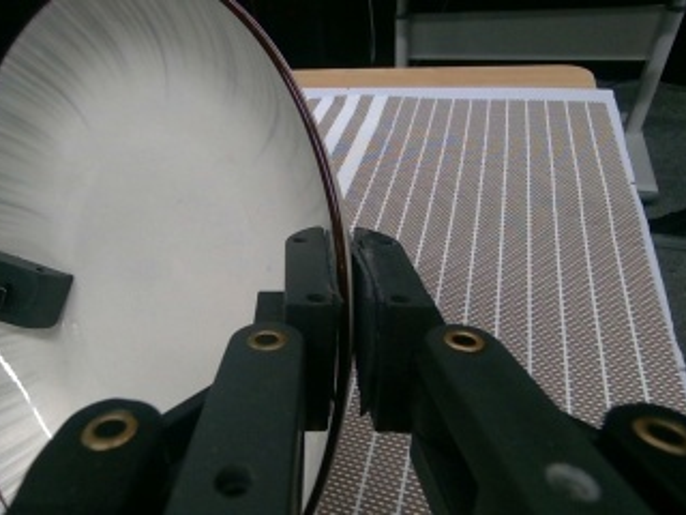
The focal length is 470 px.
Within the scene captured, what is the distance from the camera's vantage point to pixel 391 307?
7.6 centimetres

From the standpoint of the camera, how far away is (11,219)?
0.17 metres

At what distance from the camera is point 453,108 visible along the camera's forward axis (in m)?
0.35

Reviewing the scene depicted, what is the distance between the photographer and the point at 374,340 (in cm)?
7.8

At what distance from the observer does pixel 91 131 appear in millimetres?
167

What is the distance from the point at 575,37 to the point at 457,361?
1.62 meters

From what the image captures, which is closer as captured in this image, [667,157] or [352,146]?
[352,146]

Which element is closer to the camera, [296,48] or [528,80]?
[528,80]

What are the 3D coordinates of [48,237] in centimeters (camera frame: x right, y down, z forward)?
(-11.9, -0.8, 17.7)

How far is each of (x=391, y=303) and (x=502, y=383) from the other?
0.070ft

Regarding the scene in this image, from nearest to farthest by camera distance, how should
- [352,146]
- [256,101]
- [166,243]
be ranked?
[256,101], [166,243], [352,146]

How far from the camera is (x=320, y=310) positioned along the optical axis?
0.08 m

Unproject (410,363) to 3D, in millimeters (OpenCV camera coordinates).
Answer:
(11, 17, 77)

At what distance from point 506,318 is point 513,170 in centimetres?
11.4

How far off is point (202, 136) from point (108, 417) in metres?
0.12

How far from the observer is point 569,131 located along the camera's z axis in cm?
30.7

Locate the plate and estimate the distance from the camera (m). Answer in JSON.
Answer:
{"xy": [148, 215], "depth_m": 0.165}

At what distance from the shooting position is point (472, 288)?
216 mm
